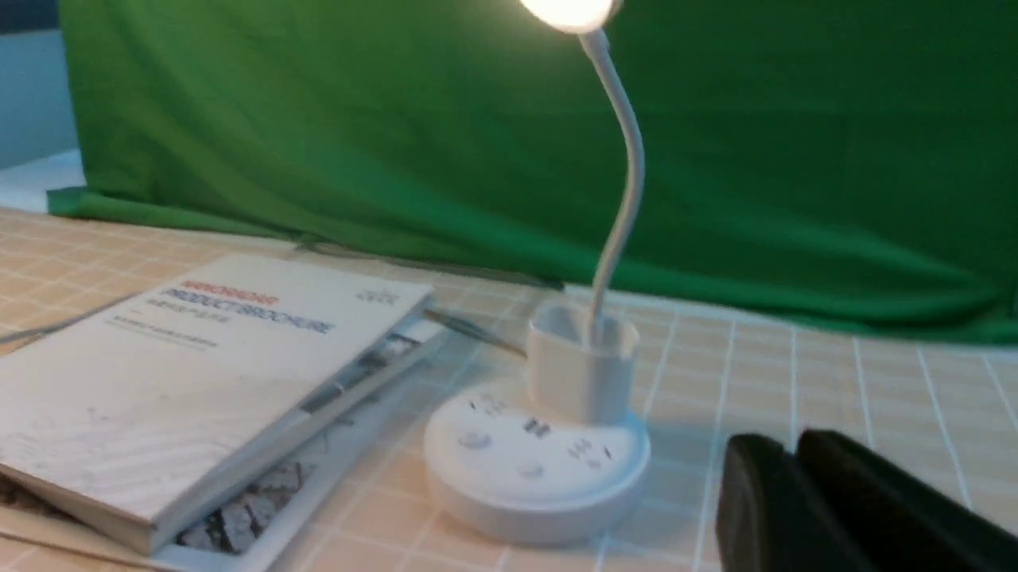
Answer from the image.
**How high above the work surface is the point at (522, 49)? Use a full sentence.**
The point at (522, 49) is 20.9 cm above the work surface.

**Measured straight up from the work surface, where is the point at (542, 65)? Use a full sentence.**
The point at (542, 65) is 19.7 cm above the work surface.

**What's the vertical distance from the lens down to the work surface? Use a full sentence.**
The lens's height over the work surface is 29.0 cm.

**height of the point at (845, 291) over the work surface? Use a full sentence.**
The point at (845, 291) is 2.6 cm above the work surface.

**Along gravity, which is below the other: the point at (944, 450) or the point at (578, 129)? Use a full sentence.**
The one that's lower is the point at (944, 450).

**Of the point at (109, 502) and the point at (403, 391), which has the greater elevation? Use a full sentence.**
The one that's higher is the point at (109, 502).

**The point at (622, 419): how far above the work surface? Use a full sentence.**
Relative to the work surface, the height of the point at (622, 419) is 3.2 cm.

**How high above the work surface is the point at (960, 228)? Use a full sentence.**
Measured up from the work surface, the point at (960, 228) is at 9.2 cm.

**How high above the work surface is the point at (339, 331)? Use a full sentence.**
Relative to the work surface, the height of the point at (339, 331) is 3.7 cm.

